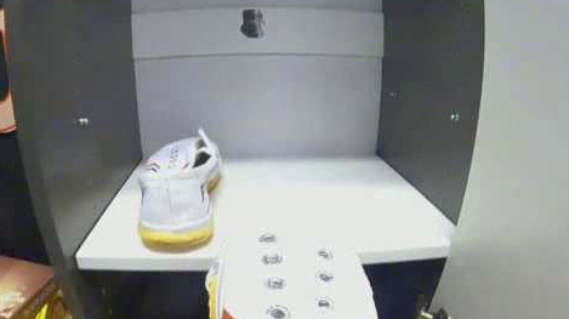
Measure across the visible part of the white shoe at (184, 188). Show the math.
Real size ≈ 6.1 cm
Opposite edges: (141, 188), (211, 188)
Apparent size = 211 - 141 = 70 px
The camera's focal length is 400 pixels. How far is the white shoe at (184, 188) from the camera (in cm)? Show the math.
Depth = focal length × real size / apparent size = 400 × 6.1 / 70 = 34.9 cm
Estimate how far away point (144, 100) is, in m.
0.52
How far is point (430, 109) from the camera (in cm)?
37.7
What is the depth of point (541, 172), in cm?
20.6
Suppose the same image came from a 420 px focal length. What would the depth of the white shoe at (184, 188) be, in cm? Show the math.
Depth = focal length × real size / apparent size = 420 × 6.1 / 70 = 36.6 cm
